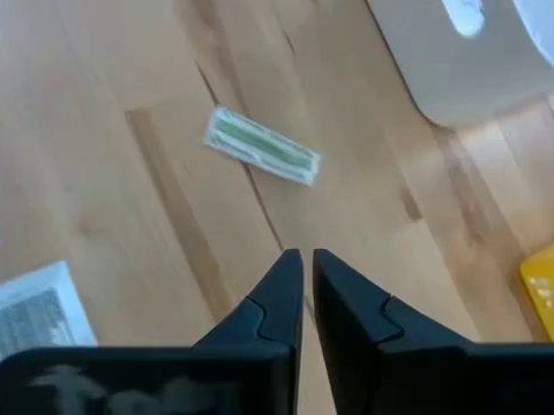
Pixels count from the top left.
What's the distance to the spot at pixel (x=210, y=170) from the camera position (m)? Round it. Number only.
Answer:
0.19
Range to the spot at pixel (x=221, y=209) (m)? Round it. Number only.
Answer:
0.18
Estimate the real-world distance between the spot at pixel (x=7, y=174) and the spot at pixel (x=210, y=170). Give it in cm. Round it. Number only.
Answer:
9
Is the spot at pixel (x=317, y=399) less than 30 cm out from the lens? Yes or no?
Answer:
Yes
